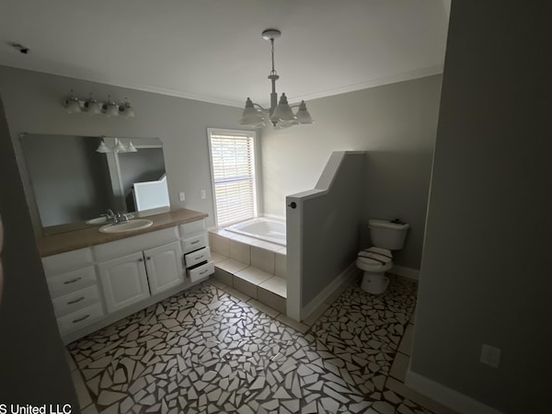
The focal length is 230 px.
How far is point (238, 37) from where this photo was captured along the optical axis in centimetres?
159

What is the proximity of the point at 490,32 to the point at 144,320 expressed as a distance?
3.12 metres

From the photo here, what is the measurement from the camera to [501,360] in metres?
1.19

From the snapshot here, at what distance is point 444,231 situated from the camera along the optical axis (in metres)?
1.22

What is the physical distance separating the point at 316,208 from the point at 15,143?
261cm

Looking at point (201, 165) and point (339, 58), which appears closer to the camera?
point (339, 58)

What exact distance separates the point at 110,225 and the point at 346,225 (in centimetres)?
258

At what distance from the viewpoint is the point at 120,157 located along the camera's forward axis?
2.46 m

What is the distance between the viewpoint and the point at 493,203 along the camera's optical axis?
109 centimetres

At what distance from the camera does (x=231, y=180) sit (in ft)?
11.9

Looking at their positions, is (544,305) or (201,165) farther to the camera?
(201,165)

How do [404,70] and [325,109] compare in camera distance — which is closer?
[404,70]

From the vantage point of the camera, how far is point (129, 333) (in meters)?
2.04

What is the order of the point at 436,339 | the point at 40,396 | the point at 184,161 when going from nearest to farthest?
the point at 40,396
the point at 436,339
the point at 184,161

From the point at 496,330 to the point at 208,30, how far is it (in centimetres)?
241

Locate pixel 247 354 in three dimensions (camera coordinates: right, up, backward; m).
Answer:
(-0.22, -1.17, -1.79)

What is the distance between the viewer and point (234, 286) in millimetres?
2689

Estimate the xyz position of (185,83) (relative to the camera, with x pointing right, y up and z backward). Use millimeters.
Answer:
(-993, 1354, -2498)

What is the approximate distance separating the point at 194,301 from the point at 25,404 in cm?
202

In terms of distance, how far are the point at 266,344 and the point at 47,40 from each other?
2.71 meters

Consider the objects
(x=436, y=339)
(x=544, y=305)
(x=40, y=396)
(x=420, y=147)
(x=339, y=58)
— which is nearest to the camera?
(x=40, y=396)

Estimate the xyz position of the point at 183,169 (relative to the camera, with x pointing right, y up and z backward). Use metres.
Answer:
(-1.21, 0.49, -2.98)

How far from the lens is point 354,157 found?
2.64 m
